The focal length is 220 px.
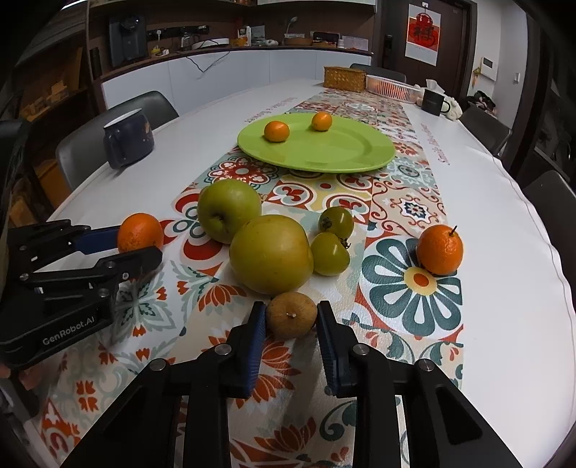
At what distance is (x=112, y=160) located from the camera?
0.244 m

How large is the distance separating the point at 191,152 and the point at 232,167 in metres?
0.103

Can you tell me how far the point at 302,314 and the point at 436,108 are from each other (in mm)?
922

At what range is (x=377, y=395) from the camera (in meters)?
0.050

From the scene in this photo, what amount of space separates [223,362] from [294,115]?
38.6 cm

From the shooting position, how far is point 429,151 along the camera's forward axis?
0.325m

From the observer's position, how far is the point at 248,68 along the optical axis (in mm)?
1260

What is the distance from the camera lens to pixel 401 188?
0.758 feet

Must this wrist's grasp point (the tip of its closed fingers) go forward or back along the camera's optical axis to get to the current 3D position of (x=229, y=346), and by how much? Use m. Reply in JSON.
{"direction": "back", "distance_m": 0.051}

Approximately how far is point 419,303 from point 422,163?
0.251 meters

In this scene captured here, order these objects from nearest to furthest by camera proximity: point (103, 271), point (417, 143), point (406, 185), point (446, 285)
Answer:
point (103, 271)
point (446, 285)
point (406, 185)
point (417, 143)

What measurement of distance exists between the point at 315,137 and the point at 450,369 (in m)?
0.325

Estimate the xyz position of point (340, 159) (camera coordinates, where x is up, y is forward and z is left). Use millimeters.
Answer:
(109, 255, -60)

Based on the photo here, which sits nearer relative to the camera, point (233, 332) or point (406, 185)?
point (233, 332)

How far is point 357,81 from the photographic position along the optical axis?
66.7cm

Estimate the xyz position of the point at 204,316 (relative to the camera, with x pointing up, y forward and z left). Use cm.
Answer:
(-4.4, 13.2, 5.6)

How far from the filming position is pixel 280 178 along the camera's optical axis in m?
0.234

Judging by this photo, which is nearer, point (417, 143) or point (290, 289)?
point (290, 289)

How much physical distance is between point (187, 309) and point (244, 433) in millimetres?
87

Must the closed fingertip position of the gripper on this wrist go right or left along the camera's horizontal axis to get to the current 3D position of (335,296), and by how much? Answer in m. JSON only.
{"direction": "right", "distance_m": 0.028}

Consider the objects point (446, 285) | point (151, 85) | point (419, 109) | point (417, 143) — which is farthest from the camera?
point (151, 85)

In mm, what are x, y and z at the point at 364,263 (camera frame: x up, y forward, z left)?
(-12, 160, -54)

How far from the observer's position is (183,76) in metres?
0.814

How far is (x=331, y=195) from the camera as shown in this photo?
8.43 inches

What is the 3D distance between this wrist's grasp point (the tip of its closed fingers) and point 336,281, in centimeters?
3.9

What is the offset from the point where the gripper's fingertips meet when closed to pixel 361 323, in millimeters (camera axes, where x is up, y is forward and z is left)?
(-11, 1, -43)

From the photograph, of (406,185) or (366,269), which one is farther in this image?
(406,185)
